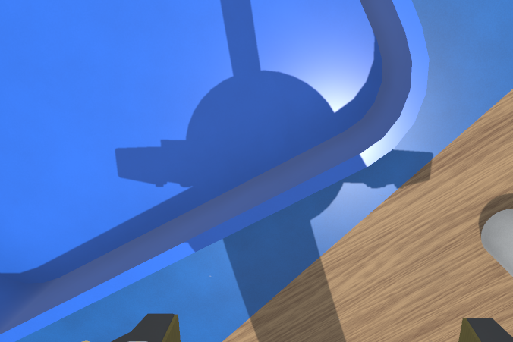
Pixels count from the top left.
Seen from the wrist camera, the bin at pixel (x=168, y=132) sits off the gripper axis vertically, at five centimetres up.
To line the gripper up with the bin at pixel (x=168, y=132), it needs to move eight centimetres to the left.
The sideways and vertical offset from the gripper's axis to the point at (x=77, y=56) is thirteen centimetres to the left and nine centimetres up.
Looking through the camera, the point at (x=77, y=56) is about twenty-two centimetres away.
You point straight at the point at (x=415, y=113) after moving four centimetres to the right and seven centimetres up.
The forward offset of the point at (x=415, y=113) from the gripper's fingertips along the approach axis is six centimetres.
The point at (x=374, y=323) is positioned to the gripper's right.
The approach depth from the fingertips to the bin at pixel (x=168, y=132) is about twelve centimetres.
